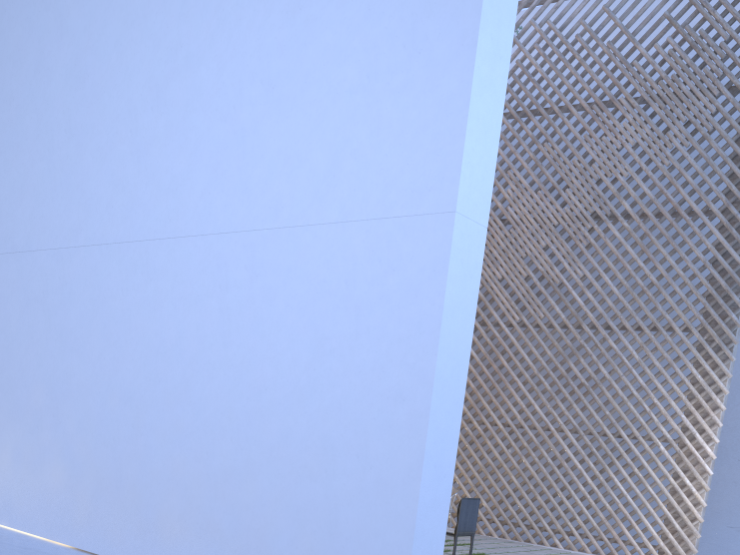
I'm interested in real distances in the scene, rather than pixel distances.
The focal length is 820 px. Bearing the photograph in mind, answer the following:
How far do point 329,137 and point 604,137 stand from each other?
4098mm

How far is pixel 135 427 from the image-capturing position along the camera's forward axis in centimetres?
359

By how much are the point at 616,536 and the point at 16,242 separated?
443 cm

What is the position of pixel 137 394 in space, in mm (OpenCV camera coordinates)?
(-1007, 478, 3611)

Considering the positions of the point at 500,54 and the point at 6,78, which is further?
the point at 6,78

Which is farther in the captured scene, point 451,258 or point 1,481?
point 1,481

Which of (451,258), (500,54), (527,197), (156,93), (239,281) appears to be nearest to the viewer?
(451,258)

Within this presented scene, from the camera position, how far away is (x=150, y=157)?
149 inches

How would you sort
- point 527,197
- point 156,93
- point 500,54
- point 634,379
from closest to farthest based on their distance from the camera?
point 500,54 < point 156,93 < point 634,379 < point 527,197

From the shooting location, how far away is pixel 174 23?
3811 mm

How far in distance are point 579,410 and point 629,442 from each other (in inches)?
18.0

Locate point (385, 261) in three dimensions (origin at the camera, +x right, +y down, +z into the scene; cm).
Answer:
(5, -4, 290)

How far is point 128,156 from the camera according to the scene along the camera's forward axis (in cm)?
389

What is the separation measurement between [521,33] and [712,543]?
424 centimetres

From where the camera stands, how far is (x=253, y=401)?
3163mm

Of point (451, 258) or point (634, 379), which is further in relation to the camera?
point (634, 379)

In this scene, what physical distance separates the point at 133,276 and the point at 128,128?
0.60 m

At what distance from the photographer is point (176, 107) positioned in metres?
3.72

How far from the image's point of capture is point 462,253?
2798 mm

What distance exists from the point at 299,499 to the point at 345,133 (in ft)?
4.05

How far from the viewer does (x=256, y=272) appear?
3.27 metres

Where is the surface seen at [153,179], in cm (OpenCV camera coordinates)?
(-90, -37, 376)

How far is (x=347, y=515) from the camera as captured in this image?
2.77 m
